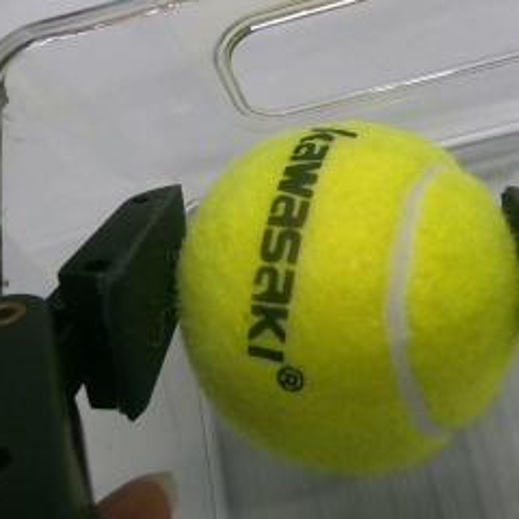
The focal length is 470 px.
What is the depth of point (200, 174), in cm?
15.1
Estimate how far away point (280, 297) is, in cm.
7.7
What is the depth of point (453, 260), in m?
0.079
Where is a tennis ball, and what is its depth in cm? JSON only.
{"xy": [351, 275], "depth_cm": 7.5}
